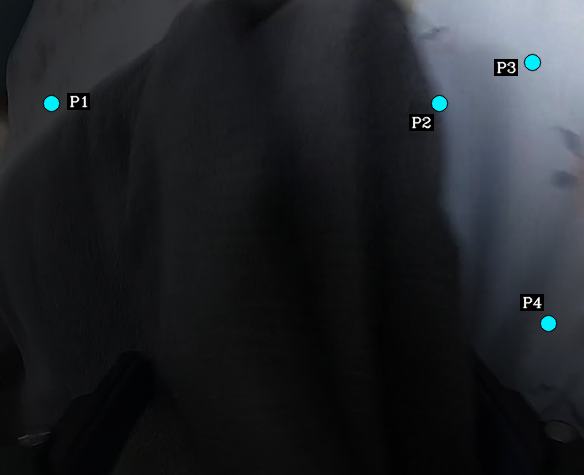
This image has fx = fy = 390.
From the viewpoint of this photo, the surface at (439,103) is 4 inches away.
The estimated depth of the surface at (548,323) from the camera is 3 inches.
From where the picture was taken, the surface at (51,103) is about 11 inches away.
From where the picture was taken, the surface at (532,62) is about 3 inches away.
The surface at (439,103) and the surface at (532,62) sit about 1 inch from each other.
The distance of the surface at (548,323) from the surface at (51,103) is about 15 inches.
